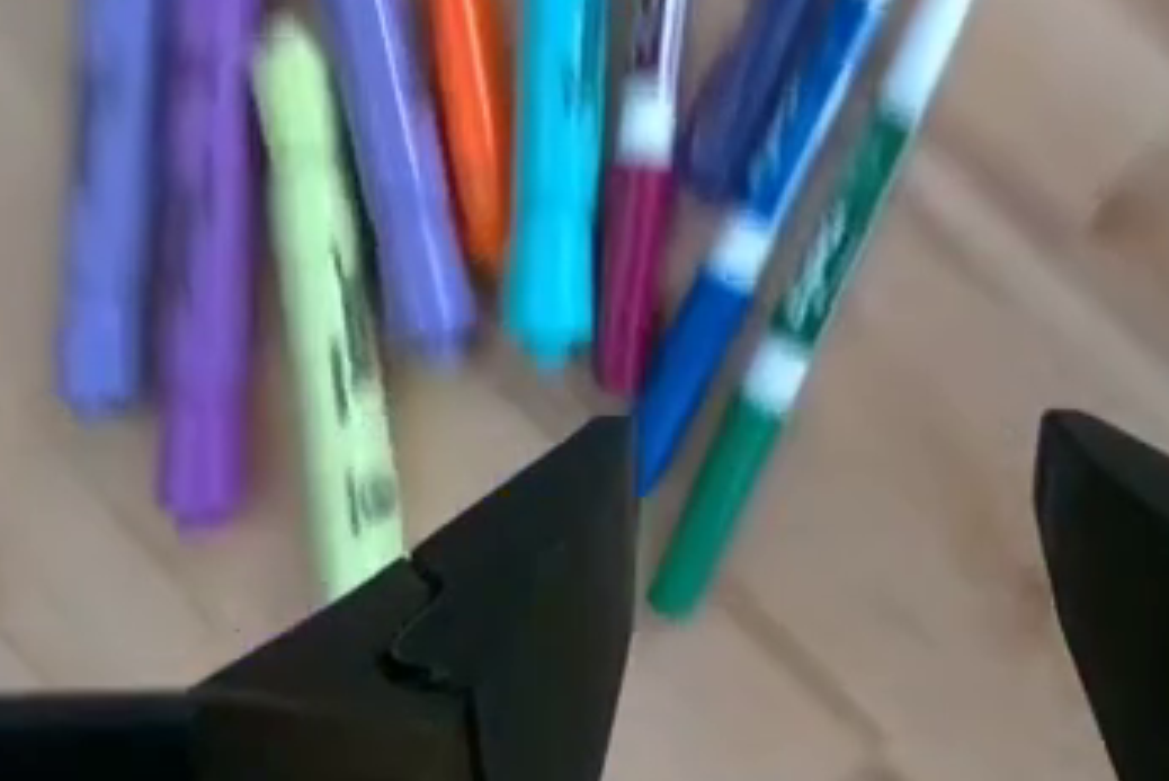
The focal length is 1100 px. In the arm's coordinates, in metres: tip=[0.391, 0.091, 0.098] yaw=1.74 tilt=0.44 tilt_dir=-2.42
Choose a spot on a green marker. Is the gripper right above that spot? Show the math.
Green marker: pixel (805, 312)
Where the gripper would land: (930, 370)
Gap right in the picture ≈ -0.023 m
Gap up in the picture ≈ 0.011 m
Picture right, in the arm's axes = (cos(yaw), sin(yaw)) = (cos(1.74), sin(1.74)) = (-0.168, 0.986)
Picture up, in the arm's axes = (-sin(yaw), cos(yaw)) = (-0.986, -0.168)
Move = gap right × picture right + gap up × picture up = -0.023 × (-0.168, 0.986) + 0.011 × (-0.986, -0.168) = (-0.007, -0.025) m
Goal = tip + move = (0.391, 0.091) + (-0.007, -0.025) = (0.384, 0.066) m
Length of the move = √((-0.007)² + (-0.025)²) = 0.026 m
Lined up (within 0.02 m)? 0.026 ≥ 0.02, so no
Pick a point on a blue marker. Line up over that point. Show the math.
Blue marker: pixel (714, 305)
Where the gripper would land: (930, 370)
Gap right in the picture ≈ -0.042 m
Gap up in the picture ≈ 0.012 m
Picture right, in the arm's axes = (cos(yaw), sin(yaw)) = (cos(1.74), sin(1.74)) = (-0.168, 0.986)
Picture up, in the arm's axes = (-sin(yaw), cos(yaw)) = (-0.986, -0.168)
Move = gap right × picture right + gap up × picture up = -0.042 × (-0.168, 0.986) + 0.012 × (-0.986, -0.168) = (-0.005, -0.043) m
Goal = tip + move = (0.391, 0.091) + (-0.005, -0.043) = (0.386, 0.048) m
Length of the move = √((-0.005)² + (-0.043)²) = 0.043 m
Lined up before moving (within 0.02 m)? 0.043 ≥ 0.02, so no
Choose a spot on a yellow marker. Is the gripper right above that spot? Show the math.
Yellow marker: pixel (356, 502)
Where the gripper would land: (930, 370)
Gap right in the picture ≈ -0.111 m
Gap up in the picture ≈ -0.027 m
Picture right, in the arm's axes = (cos(yaw), sin(yaw)) = (cos(1.74), sin(1.74)) = (-0.168, 0.986)
Picture up, in the arm's axes = (-sin(yaw), cos(yaw)) = (-0.986, -0.168)
Move = gap right × picture right + gap up × picture up = -0.111 × (-0.168, 0.986) + (-0.027) × (-0.986, -0.168) = (0.045, -0.105) m
Goal = tip + move = (0.391, 0.091) + (0.045, -0.105) = (0.436, -0.014) m
Length of the move = √(0.045² + (-0.105)²) = 0.114 m
Lined up (within 0.02 m)? 0.114 ≥ 0.02, so no
